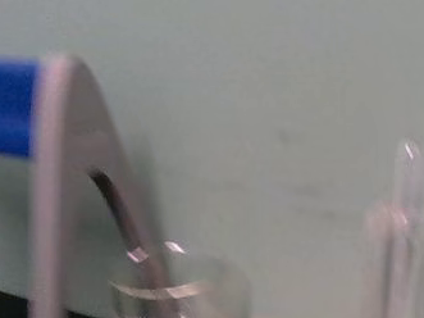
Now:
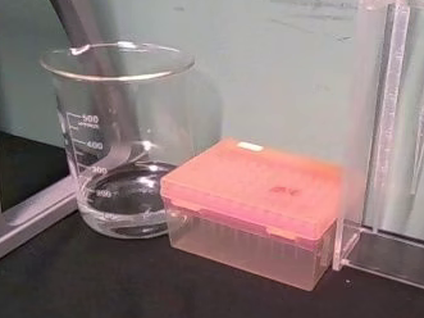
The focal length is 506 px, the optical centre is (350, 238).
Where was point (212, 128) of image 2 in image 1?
[243, 307]
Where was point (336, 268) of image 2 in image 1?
out of view
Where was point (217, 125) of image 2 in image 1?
[247, 302]
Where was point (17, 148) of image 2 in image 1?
out of view
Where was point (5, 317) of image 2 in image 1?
out of view
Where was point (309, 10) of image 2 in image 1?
[325, 221]
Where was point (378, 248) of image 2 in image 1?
out of view
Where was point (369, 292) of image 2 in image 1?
out of view
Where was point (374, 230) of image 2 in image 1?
out of view
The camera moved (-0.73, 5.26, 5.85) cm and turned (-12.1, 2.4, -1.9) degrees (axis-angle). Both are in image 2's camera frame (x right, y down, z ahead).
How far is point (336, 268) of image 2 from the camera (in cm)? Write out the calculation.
In image 1: out of view, so can't triangulate
Estimated depth ≈ 35.4 cm
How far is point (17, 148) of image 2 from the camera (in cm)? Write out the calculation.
In image 1: out of view, so can't triangulate
Estimated depth ≈ 46.6 cm
